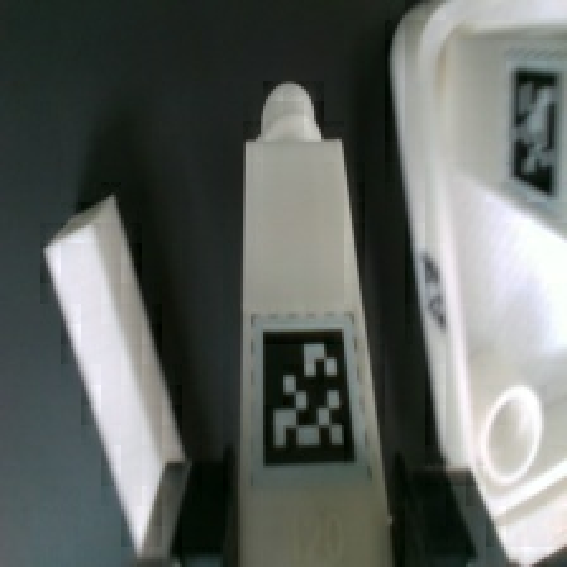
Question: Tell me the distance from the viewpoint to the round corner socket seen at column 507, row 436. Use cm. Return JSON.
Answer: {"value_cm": 21.5}

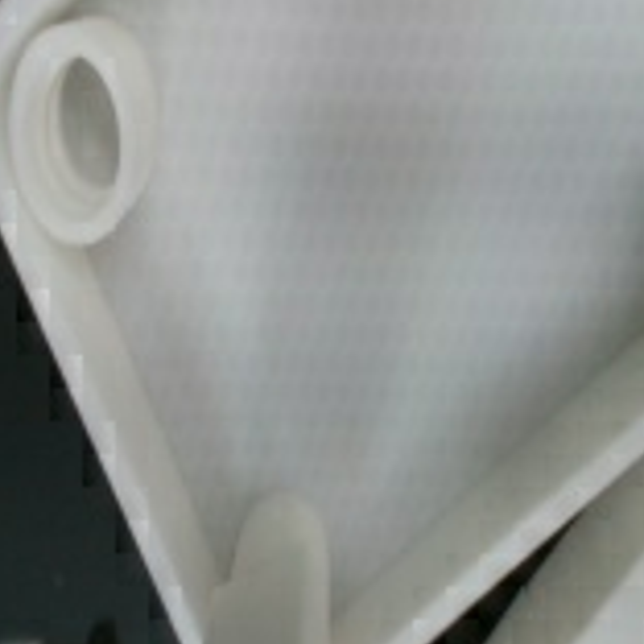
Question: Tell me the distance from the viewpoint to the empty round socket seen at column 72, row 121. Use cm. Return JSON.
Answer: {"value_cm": 20.2}

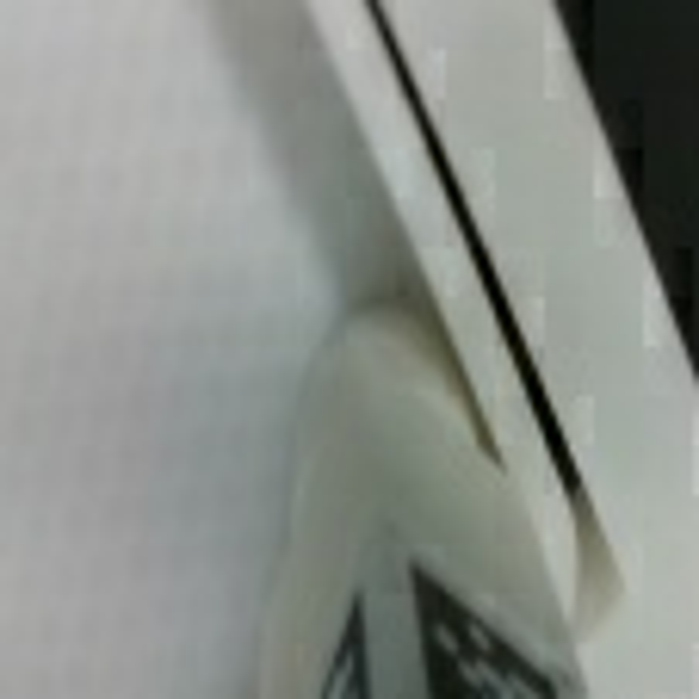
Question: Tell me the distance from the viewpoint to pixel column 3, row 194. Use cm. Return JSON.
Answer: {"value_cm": 17.0}

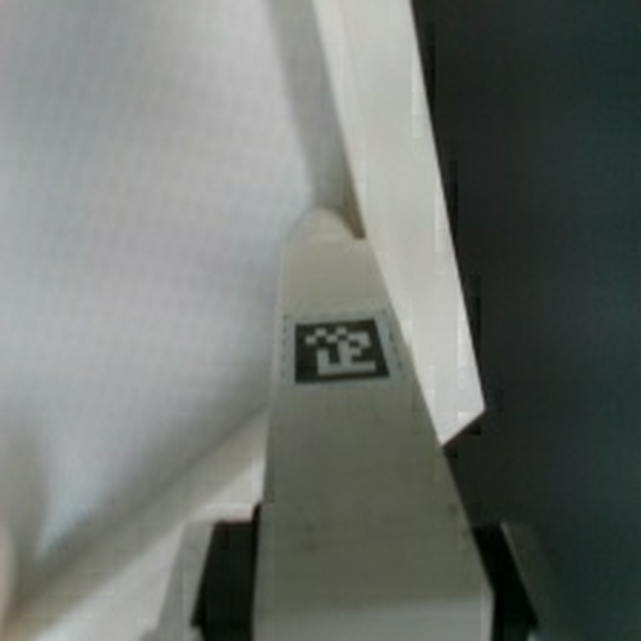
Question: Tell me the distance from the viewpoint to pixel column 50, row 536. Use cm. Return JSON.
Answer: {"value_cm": 19.6}

